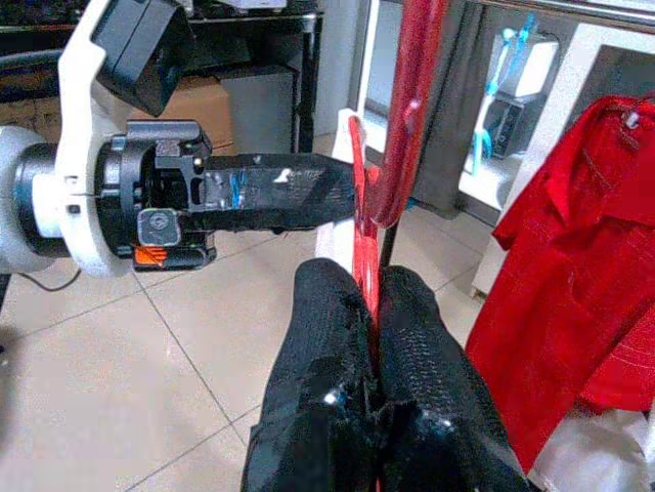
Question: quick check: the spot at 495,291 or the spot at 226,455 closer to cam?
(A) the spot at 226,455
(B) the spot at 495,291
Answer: (B)

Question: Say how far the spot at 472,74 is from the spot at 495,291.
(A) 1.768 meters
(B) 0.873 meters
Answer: (B)

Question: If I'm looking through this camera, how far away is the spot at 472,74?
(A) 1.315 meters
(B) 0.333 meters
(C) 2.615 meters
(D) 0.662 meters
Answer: (A)

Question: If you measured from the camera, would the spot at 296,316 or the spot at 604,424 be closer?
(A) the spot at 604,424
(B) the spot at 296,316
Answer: (B)

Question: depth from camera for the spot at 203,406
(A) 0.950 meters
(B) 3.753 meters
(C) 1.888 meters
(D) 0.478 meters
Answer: (A)

